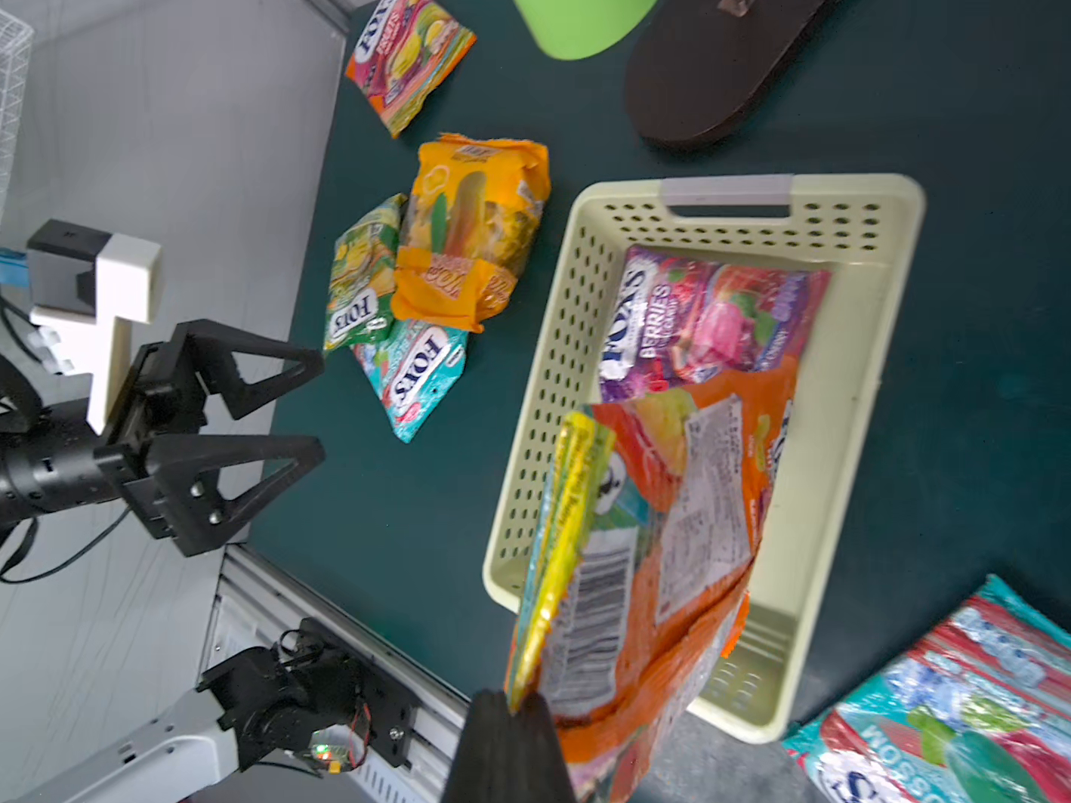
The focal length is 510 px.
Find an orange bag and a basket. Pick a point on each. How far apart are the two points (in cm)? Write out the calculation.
Orange bag: at (484, 186), depth ≈ 46.1 cm
Basket: at (841, 223), depth ≈ 31.0 cm
Difference across the image ≈ 23.9 cm
Depth difference = 46.1 - 31.0 = 15.1 cm
Distance = sqrt(difference across the image^2 + depth difference^2) = sqrt(23.9^2 + 15.1^2) = 28.3 cm
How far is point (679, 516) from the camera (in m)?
0.13
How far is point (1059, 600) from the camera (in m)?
0.28
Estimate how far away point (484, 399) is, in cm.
51.3
